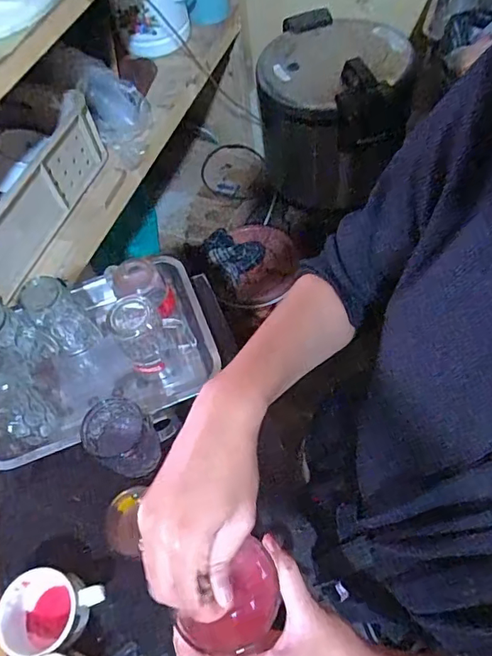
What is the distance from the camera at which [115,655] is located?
553mm

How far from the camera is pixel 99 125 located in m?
0.986

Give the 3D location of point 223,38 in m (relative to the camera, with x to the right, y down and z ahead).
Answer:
(-0.059, -0.764, 1.281)

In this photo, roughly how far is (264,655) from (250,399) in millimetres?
165

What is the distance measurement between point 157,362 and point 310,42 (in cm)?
95.7

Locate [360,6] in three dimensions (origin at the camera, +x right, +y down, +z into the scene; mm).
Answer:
(313, -874, 1321)

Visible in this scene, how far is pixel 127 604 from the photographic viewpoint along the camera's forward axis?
0.592 meters

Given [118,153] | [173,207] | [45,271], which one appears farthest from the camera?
[173,207]

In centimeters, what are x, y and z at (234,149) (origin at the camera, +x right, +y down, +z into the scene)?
(-3.9, -62.2, 169.7)

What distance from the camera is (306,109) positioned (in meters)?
1.080

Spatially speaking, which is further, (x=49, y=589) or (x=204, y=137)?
(x=204, y=137)

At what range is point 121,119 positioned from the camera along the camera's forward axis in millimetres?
1031

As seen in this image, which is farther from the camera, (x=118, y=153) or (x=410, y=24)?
(x=410, y=24)

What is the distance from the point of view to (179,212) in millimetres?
1601

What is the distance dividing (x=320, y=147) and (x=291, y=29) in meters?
0.358

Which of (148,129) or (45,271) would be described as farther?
(148,129)

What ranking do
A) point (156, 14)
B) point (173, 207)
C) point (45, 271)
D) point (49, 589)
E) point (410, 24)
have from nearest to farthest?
point (49, 589) → point (45, 271) → point (156, 14) → point (410, 24) → point (173, 207)

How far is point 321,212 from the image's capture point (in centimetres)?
130.8

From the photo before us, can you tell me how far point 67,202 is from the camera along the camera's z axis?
948mm

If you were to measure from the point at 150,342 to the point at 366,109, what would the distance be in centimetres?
74.6

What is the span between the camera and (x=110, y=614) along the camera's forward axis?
0.582m

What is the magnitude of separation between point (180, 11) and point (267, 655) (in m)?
1.320

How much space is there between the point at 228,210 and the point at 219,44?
479 millimetres
